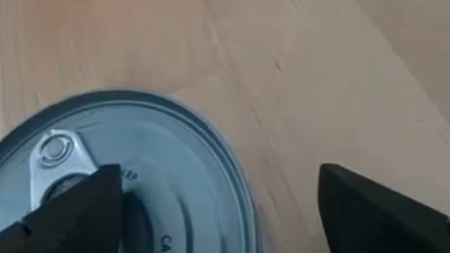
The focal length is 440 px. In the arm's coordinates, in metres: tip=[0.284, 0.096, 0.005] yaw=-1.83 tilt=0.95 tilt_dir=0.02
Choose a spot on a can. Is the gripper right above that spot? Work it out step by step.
Can: pixel (180, 226)
Going straight down, the gripper lands at: (227, 181)
Gap right in the picture ≈ -0.011 m
Gap up in the picture ≈ -0.011 m
Picture right, in the arm's axes = (cos(yaw), sin(yaw)) = (cos(-1.83), sin(-1.83)) = (-0.256, -0.967)
Picture up, in the arm's axes = (-sin(yaw), cos(yaw)) = (0.967, -0.256)
Move = gap right × picture right + gap up × picture up = -0.011 × (-0.256, -0.967) + (-0.011) × (0.967, -0.256) = (-0.008, 0.013) m
New position = tip + move = (0.284, 0.096) + (-0.008, 0.013) = (0.276, 0.109) m
Length of the move = √((-0.008)² + 0.013²) = 0.015 m
Lined up (within 0.02 m)? 0.015 < 0.02, so yes
